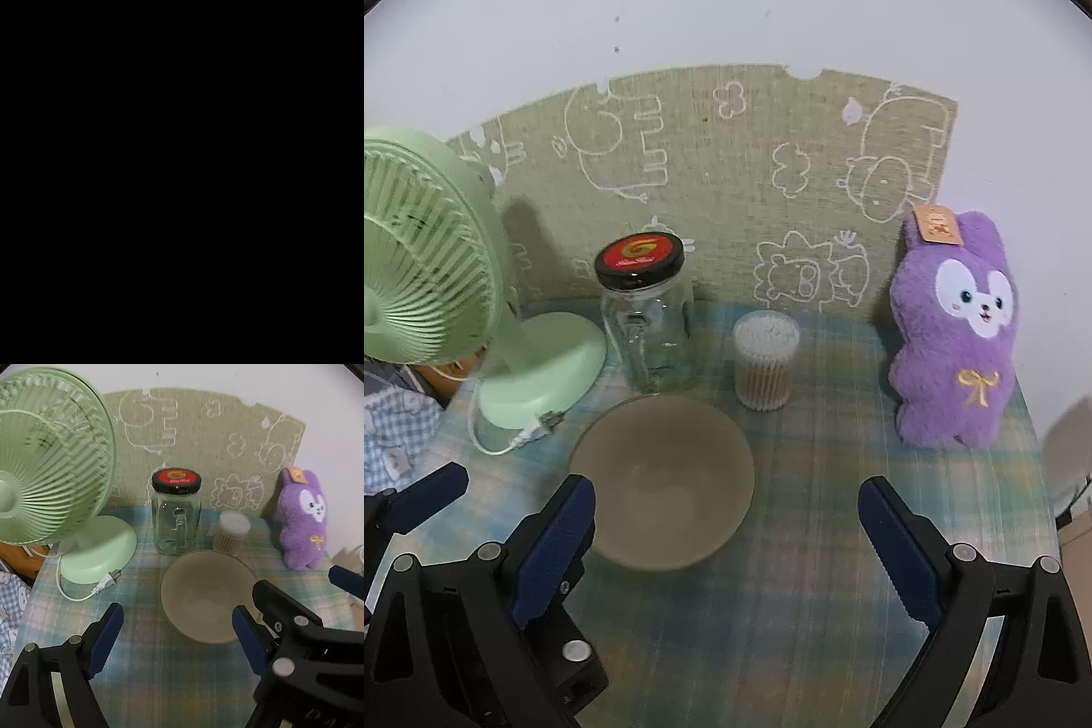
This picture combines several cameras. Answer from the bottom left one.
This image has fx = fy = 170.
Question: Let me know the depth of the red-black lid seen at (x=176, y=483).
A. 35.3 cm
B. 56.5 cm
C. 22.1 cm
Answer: C.

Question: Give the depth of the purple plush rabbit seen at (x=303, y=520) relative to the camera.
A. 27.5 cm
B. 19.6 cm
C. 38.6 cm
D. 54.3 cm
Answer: A.

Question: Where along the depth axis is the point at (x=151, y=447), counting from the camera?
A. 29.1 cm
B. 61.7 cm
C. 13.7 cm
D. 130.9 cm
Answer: A.

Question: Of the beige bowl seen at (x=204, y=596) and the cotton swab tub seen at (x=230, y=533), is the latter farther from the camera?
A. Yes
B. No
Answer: A.

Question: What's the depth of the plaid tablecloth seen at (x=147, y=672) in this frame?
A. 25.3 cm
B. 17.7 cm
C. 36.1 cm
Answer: B.

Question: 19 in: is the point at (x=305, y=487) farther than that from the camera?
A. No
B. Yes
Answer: A.

